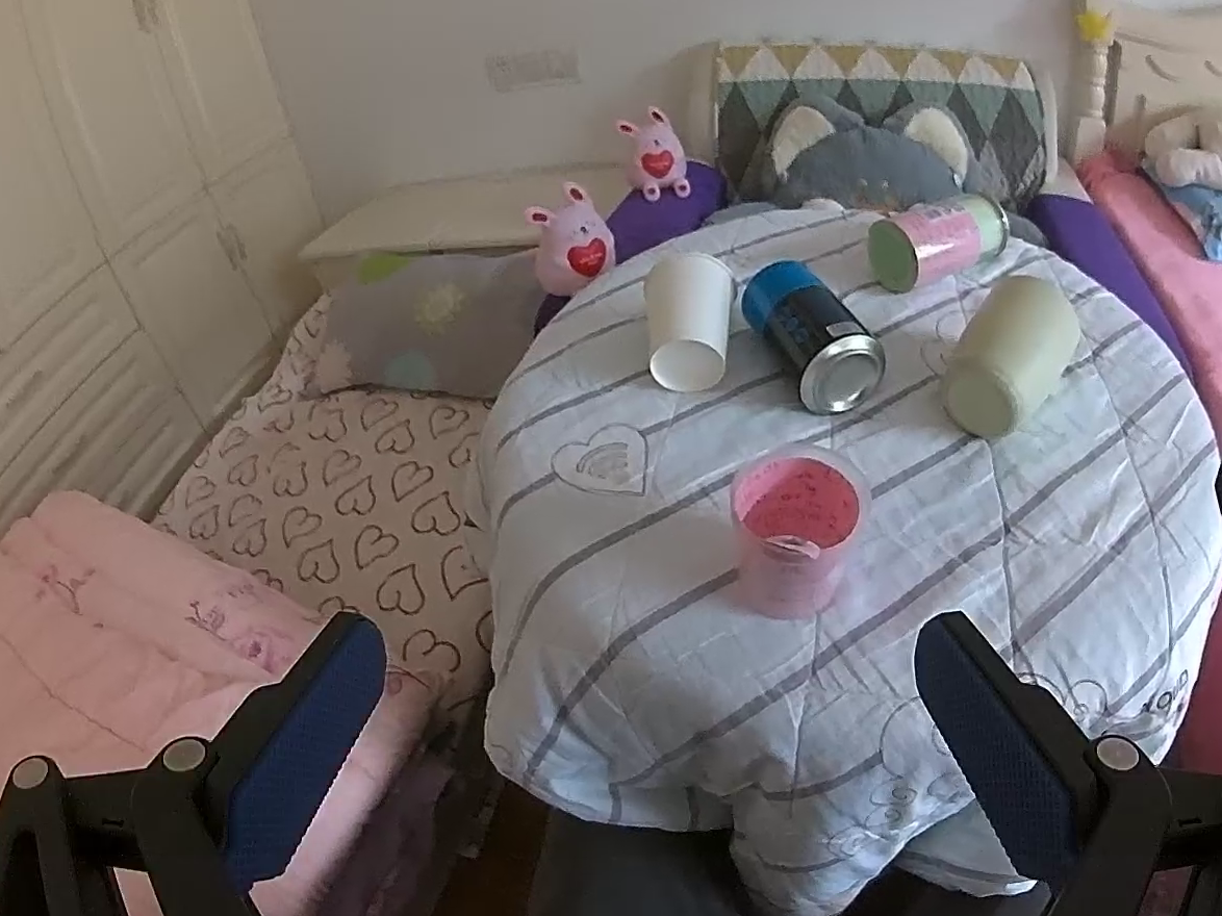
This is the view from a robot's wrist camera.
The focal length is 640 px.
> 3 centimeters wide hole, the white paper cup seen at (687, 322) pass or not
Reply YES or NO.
NO
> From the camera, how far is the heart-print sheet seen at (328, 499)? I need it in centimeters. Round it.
105
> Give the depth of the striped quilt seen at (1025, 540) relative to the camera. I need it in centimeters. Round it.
32
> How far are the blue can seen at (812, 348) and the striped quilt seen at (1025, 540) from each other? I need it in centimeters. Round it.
18
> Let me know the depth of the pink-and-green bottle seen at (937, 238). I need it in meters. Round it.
0.48
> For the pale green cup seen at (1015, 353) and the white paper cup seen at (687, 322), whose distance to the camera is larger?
white paper cup
